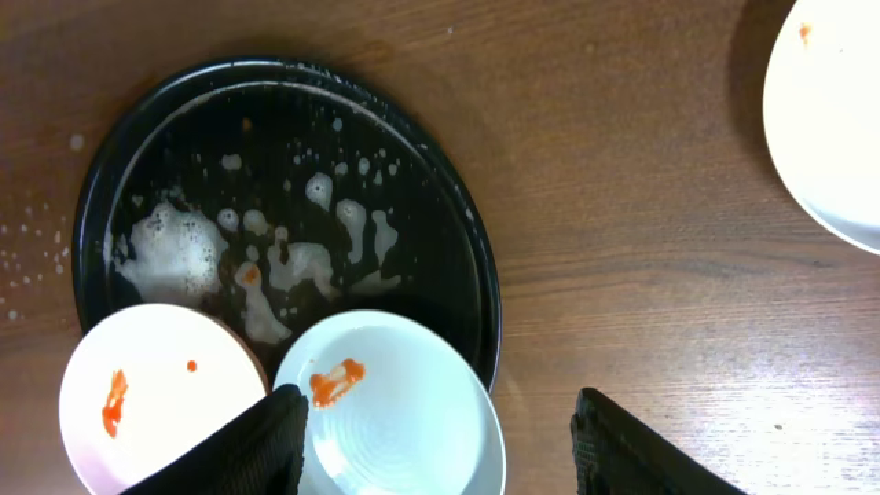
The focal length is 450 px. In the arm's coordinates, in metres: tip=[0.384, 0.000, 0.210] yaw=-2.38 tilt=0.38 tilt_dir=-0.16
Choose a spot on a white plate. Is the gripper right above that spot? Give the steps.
White plate: at (151, 337)
Going straight down, the gripper lands at: (512, 258)
Error right in the image ≈ -0.296 m
Error up in the image ≈ -0.078 m
Image right, in the arm's axes = (cos(yaw), sin(yaw)) = (cos(-2.38), sin(-2.38)) = (-0.724, -0.690)
Image up, in the arm's axes = (-sin(yaw), cos(yaw)) = (0.690, -0.724)
Move = error right × image right + error up × image up = -0.296 × (-0.724, -0.690) + (-0.078) × (0.690, -0.724) = (0.160, 0.261) m
Goal = tip + move = (0.384, 0.000) + (0.160, 0.261) = (0.544, 0.261) m
Length of the move = √(0.160² + 0.261²) = 0.306 m
Lined up (within 0.02 m)? 0.306 ≥ 0.02, so no
